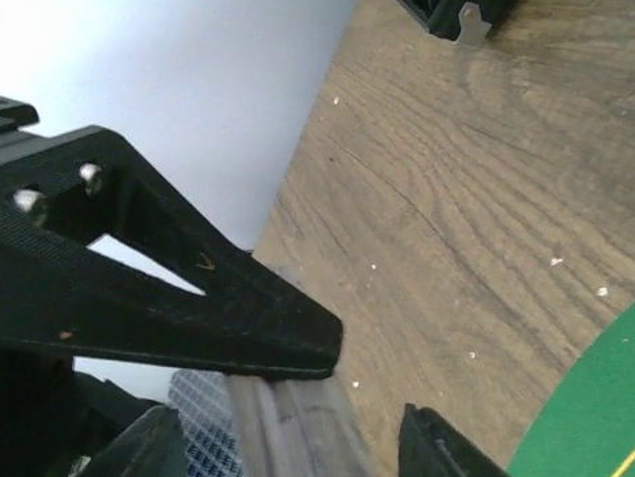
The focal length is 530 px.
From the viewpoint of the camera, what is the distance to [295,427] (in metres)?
0.091

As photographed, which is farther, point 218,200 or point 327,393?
point 218,200

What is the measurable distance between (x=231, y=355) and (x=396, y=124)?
12.31 inches

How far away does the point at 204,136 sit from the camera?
59.6 centimetres

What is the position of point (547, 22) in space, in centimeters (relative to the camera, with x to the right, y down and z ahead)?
(11.4, -10.7, 27.1)

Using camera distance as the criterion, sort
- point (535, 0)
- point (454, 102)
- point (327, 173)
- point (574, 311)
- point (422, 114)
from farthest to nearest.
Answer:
point (327, 173), point (422, 114), point (454, 102), point (535, 0), point (574, 311)

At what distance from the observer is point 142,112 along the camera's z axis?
56.5cm

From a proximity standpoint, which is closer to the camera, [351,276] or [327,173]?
[351,276]

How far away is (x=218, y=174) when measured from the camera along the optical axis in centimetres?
62.5

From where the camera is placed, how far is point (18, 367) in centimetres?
13.1

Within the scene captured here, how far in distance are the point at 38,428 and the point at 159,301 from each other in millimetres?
78

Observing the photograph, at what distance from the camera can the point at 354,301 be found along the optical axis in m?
0.377

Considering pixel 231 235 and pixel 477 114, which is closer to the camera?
pixel 477 114

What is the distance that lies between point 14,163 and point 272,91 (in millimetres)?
517

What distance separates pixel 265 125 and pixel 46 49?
23.8 cm

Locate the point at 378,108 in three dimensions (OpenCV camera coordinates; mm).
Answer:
(46, -100, 412)

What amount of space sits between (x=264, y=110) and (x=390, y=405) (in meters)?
0.389

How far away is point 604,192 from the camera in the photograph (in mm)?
220

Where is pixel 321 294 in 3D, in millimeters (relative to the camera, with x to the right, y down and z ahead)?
(3, 45, 427)

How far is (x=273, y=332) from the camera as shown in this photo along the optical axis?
9.7cm

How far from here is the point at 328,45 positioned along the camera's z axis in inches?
22.74

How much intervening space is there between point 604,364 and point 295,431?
156mm

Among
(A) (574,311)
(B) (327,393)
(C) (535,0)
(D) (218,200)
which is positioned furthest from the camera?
(D) (218,200)
